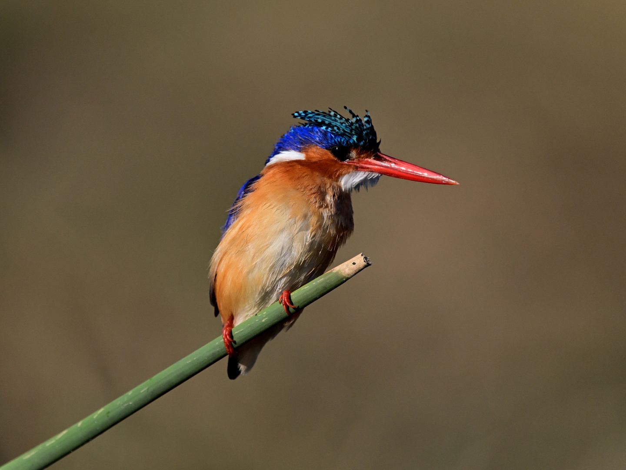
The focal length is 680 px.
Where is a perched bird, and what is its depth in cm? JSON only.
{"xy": [295, 220], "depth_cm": 20.5}
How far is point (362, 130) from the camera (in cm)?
21.9
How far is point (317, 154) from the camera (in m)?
0.236
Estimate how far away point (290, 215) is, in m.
0.205
